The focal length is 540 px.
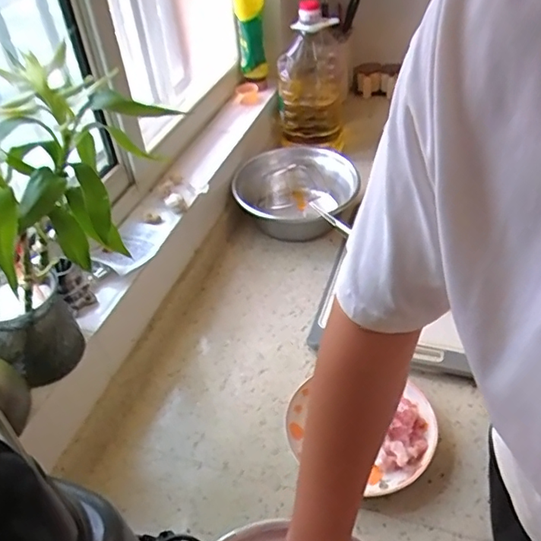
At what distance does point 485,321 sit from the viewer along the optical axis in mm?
364

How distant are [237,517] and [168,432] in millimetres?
161

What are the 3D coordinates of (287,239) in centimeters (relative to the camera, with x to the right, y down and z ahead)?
(3.4, -6.2, 108.3)

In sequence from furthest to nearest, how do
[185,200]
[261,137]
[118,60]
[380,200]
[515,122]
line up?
[261,137], [185,200], [118,60], [380,200], [515,122]

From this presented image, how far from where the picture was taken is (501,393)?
39.5 cm

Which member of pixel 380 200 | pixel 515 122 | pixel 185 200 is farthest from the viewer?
pixel 185 200

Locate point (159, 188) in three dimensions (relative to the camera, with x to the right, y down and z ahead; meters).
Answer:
(-0.208, -0.155, 1.002)

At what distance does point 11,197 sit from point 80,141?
0.12 m

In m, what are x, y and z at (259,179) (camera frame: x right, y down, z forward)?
(-0.023, -0.193, 1.136)

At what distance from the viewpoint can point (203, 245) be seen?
1019 millimetres

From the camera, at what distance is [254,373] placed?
83.5cm

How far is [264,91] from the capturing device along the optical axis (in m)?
1.26

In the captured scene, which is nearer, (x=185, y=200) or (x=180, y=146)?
(x=185, y=200)

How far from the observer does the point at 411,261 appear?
0.39 meters

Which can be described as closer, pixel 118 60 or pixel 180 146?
pixel 118 60

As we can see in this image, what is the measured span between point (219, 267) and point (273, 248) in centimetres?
11.7

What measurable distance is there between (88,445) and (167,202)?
407 mm

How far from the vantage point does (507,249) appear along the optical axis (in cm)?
32.0

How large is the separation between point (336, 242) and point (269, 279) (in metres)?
0.16

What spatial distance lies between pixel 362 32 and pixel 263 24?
0.44 m

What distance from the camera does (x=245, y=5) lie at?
1159 millimetres

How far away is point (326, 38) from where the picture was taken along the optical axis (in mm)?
1226

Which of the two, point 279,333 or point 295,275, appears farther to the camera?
point 295,275
